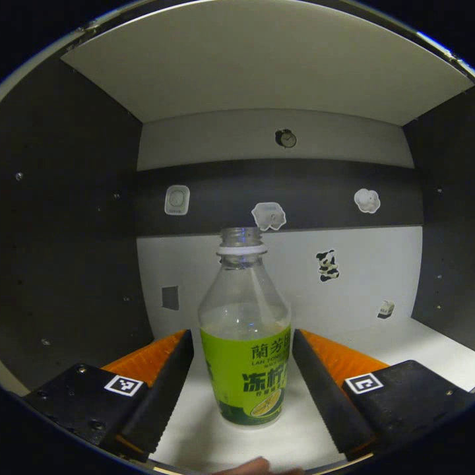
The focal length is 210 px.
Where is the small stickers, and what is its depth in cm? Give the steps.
Pixel: (269, 215)
Edge pixels: (253, 217), (285, 215)
Size in the image = √((285 − 253)² + (217 − 215)²) = 32 px
Physical size ≈ 4.2 cm
Depth = focal length × physical size ÷ size in the image = 210 × 4.2 ÷ 32 = 27.6 cm
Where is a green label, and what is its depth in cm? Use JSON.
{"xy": [247, 379], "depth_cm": 10.5}
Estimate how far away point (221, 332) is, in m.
0.11
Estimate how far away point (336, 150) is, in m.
0.27
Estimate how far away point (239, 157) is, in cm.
27.2
